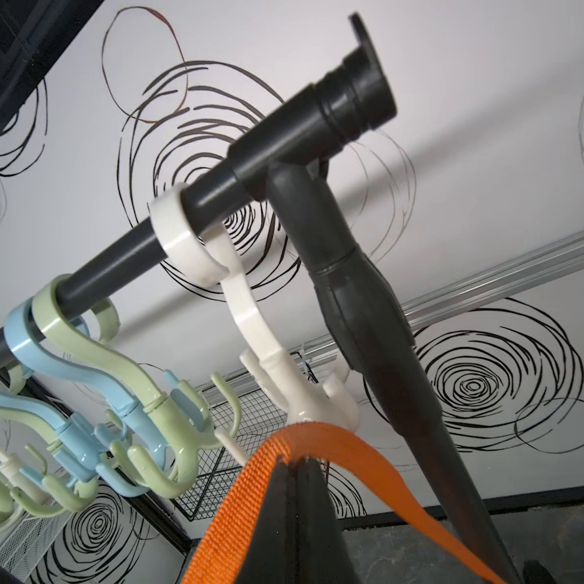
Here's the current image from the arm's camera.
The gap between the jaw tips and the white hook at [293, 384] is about 6.3 cm.
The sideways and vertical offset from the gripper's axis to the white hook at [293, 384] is 0.2 cm left and 2.0 cm down.
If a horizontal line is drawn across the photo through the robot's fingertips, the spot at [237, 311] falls above it.
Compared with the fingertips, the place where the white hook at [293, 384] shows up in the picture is higher.
